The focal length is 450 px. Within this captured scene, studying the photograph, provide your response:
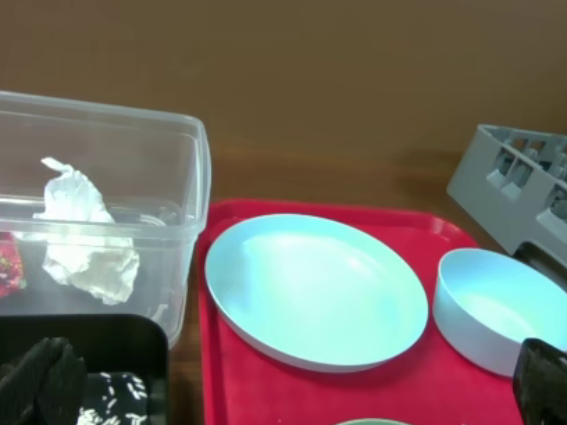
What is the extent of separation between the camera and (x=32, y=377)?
8.1 centimetres

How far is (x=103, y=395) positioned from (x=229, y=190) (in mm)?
281

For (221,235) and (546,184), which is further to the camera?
(546,184)

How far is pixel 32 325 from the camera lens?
264 mm

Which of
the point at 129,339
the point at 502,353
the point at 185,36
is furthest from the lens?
the point at 185,36

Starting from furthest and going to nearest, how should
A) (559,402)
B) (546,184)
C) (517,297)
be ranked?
(546,184) > (517,297) > (559,402)

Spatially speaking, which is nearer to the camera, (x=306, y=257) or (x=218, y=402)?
(x=218, y=402)

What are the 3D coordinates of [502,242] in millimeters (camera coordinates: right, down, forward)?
(259, 35, 523)

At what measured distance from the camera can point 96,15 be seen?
1.694 feet

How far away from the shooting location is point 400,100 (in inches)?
24.94

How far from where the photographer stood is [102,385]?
0.279 m

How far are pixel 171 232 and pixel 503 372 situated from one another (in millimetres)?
264

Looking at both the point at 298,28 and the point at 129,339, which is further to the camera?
the point at 298,28

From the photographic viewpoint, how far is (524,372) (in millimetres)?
91

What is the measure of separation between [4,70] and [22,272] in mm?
381

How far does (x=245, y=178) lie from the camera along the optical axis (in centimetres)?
55.1

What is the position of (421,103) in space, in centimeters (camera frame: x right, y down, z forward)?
(20.0, -15.8, 64.2)

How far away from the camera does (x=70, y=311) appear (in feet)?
0.932

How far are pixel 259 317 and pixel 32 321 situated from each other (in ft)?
0.495

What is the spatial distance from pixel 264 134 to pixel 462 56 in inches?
11.67

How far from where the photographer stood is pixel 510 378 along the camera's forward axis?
0.342m

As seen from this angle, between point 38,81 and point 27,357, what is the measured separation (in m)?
0.555

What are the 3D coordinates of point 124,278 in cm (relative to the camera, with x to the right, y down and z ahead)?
(-9.6, 4.0, 27.6)
